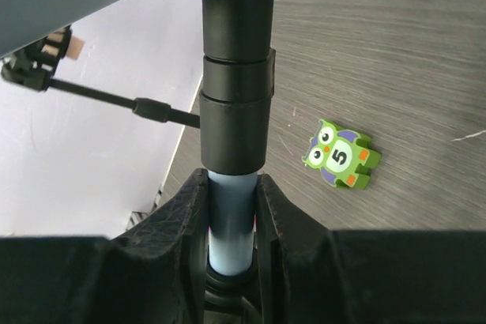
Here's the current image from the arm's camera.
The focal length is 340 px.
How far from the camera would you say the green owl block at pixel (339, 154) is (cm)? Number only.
31.5

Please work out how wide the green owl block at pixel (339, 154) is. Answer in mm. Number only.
65

